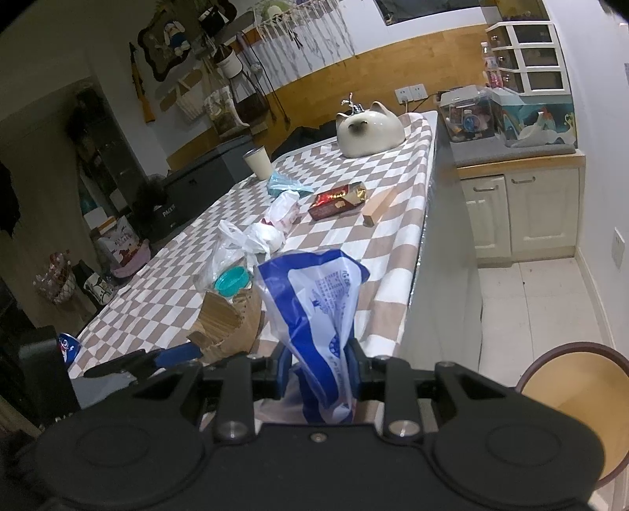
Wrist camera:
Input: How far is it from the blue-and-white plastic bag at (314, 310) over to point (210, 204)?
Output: 198.4 cm.
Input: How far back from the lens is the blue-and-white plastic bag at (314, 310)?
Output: 12.5 cm.
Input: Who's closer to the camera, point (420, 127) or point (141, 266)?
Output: Point (420, 127).
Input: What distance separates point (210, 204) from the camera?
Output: 189.0 cm.
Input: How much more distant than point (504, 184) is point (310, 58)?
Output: 44.7 cm.
